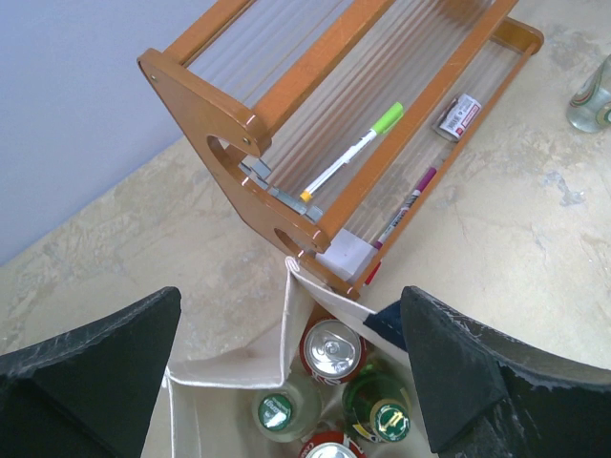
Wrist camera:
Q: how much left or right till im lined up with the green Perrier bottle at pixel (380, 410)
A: Right by 5.9 centimeters
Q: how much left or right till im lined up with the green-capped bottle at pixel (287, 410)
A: Left by 0.9 centimeters
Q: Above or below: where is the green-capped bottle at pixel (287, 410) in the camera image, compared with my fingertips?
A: Below
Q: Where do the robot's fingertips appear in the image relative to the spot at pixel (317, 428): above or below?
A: Above
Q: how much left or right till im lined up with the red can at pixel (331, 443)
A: Right by 2.7 centimeters
